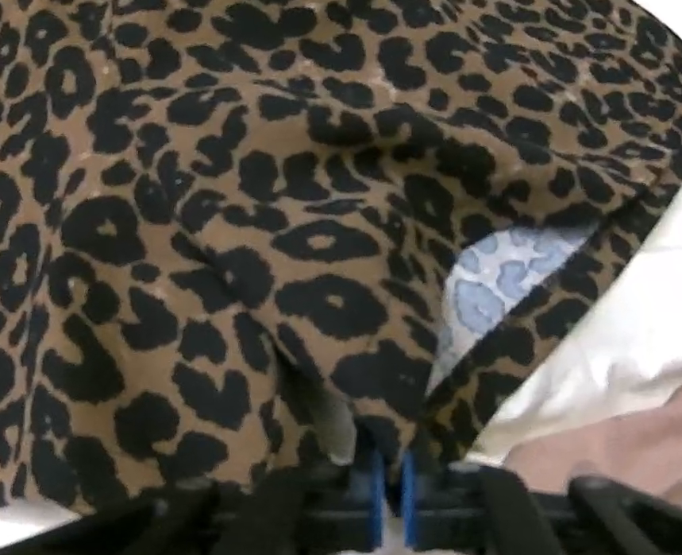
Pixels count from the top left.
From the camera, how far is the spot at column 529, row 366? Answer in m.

0.211 meters

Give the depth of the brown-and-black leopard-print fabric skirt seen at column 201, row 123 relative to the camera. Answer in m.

0.209 meters

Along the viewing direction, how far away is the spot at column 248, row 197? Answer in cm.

20.4 centimeters

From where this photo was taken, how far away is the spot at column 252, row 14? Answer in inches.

9.4 inches

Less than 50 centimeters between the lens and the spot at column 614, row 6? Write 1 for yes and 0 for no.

1

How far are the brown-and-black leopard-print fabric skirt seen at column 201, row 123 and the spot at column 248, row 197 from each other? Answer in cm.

3.5 centimeters

